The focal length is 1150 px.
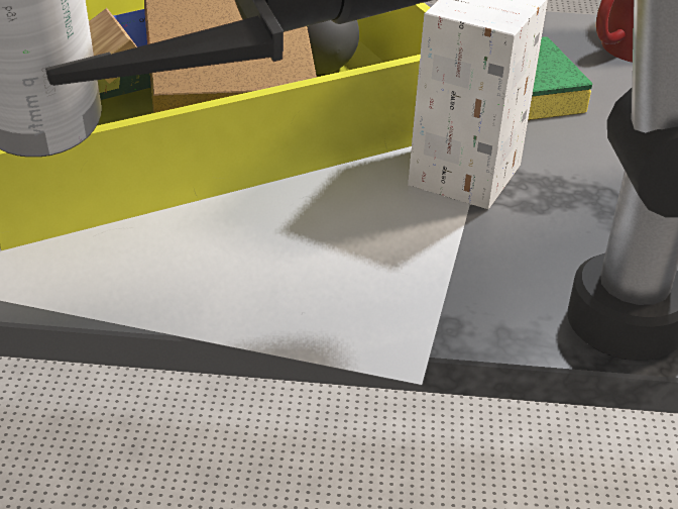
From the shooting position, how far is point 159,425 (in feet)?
5.94

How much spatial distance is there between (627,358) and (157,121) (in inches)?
13.51

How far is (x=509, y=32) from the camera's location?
29.78 inches

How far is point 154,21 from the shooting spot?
0.89 metres

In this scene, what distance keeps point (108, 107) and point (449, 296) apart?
1.123 feet

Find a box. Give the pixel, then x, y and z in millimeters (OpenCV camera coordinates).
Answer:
(474,96), at (93, -108, 793)

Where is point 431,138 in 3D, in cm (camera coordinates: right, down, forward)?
(6.6, -8.3, 82.8)

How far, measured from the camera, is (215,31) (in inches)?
22.81

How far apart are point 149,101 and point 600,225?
37.4 centimetres

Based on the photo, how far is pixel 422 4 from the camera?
0.94 meters

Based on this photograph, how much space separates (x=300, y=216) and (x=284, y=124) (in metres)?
0.07

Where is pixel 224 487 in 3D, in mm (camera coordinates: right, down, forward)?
(-171, 348, 1717)

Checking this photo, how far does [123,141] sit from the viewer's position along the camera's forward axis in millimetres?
773

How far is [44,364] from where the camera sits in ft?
6.27

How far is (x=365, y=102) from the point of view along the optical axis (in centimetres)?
85.7
